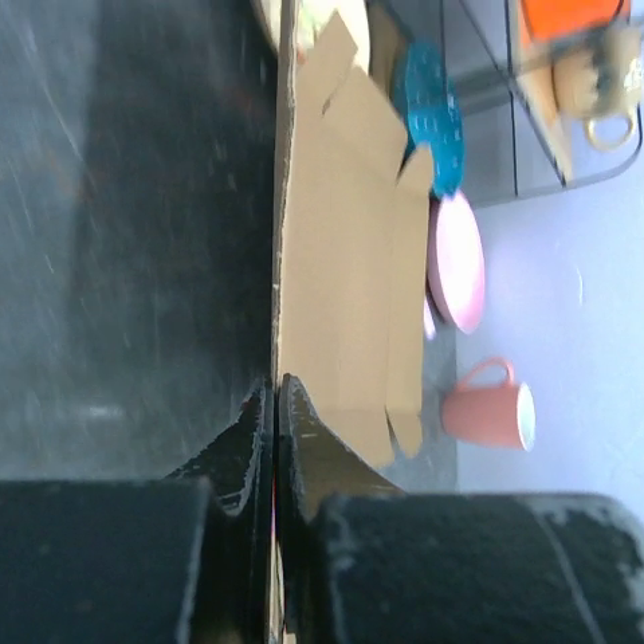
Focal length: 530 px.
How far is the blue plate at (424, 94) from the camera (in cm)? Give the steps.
Real size: about 19.2 cm
Edges: (409, 46), (451, 195)
Apparent size = sqrt((451 - 409)^2 + (195 - 46)^2) = 155 px
Depth = focal length * real size / apparent size = 530 * 19.2 / 155 = 65.7 cm
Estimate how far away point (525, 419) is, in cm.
66.1
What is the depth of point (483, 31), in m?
0.708
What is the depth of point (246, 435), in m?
0.101
